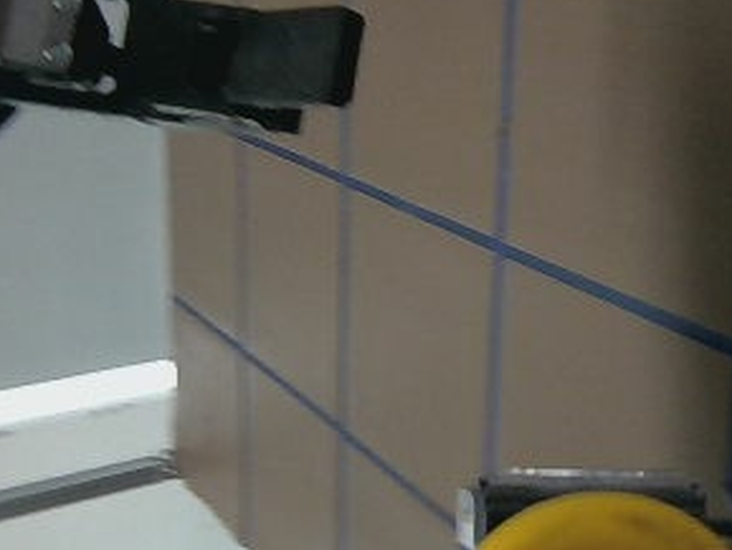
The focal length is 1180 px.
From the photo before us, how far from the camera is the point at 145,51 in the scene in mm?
320

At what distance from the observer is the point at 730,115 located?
0.609 metres

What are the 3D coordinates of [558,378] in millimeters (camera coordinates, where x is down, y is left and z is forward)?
(70, -130, 791)

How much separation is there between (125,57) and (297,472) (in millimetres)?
945

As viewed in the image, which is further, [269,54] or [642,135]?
[642,135]

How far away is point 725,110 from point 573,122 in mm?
136

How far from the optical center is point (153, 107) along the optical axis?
33.6 centimetres

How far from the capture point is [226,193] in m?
1.297

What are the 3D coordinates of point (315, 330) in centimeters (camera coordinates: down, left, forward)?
(5.3, 4.7, 113.7)

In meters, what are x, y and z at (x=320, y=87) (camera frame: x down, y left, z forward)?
(-0.049, 0.012, 0.311)

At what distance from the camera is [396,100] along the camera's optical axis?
3.063ft

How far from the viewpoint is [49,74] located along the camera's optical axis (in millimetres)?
293

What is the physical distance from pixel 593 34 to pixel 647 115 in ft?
0.225

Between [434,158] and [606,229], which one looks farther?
[434,158]

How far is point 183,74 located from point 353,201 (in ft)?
2.306

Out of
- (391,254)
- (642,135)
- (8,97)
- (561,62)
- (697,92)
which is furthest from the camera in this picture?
(391,254)

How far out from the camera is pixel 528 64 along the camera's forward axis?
2.516ft

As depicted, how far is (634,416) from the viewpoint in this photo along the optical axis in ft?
2.371

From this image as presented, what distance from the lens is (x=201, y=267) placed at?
1.411 m

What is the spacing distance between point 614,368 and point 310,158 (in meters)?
0.450

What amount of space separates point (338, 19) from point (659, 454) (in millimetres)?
471

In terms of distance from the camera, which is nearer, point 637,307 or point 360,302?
point 637,307

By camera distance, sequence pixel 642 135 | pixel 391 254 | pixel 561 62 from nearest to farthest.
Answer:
pixel 642 135, pixel 561 62, pixel 391 254
